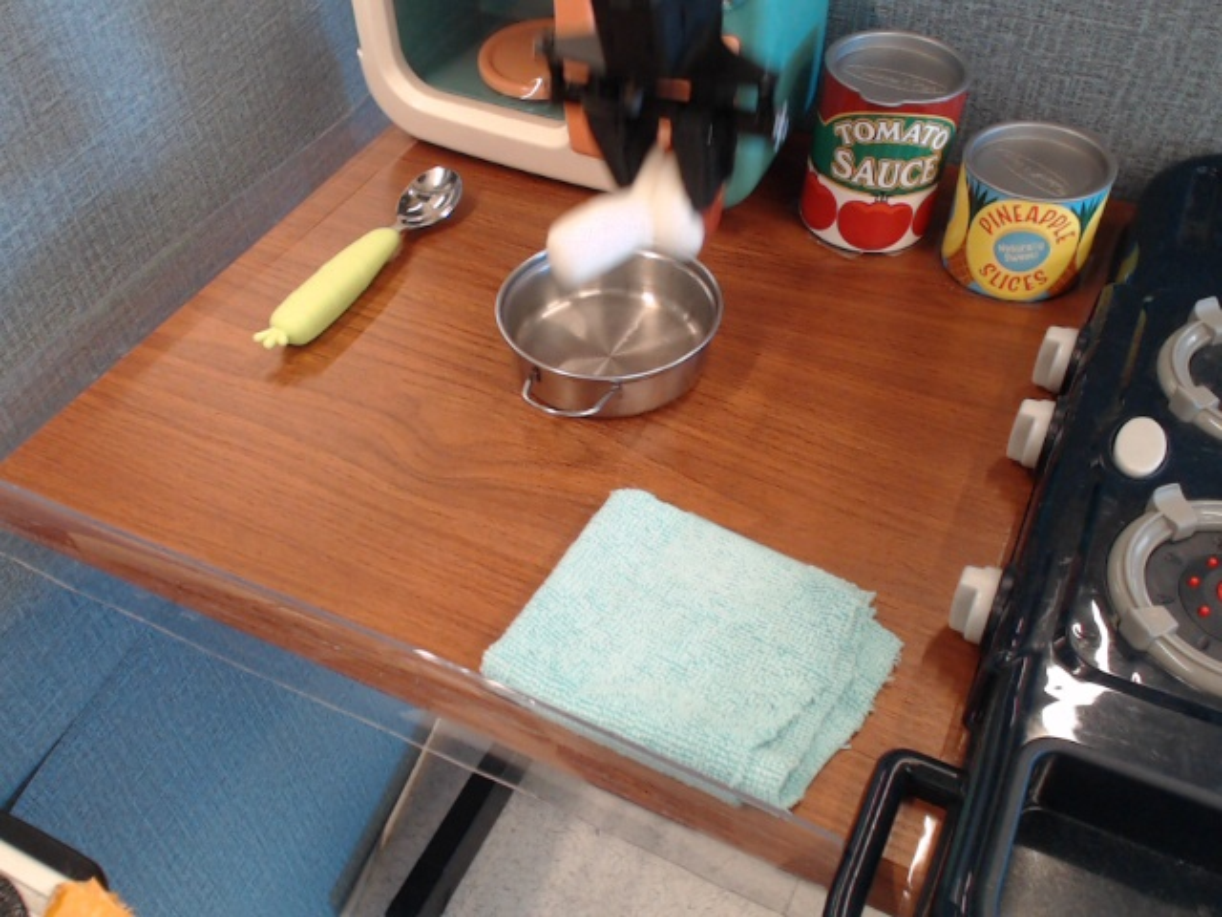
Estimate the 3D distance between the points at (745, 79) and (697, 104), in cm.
2.5
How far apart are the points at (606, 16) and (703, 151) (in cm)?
6.3
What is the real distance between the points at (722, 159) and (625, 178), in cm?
4.2
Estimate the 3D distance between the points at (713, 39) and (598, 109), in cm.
5.2
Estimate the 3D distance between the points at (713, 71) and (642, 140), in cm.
6.7
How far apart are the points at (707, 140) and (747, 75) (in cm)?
3.0
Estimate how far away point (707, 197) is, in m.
0.476
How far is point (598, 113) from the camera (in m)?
0.464
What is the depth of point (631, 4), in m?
0.414
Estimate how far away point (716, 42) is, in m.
0.442
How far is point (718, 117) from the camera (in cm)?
44.7
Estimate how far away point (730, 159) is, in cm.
48.4
